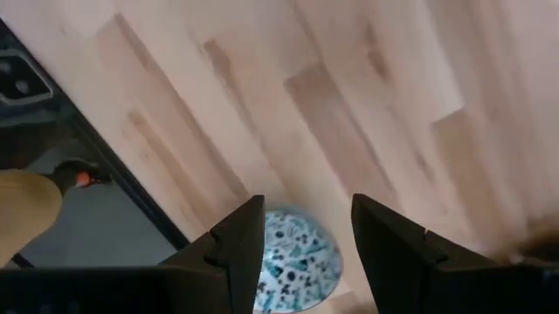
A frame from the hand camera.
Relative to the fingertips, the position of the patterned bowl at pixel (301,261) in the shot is lower.
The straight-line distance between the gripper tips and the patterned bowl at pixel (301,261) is 215 mm.
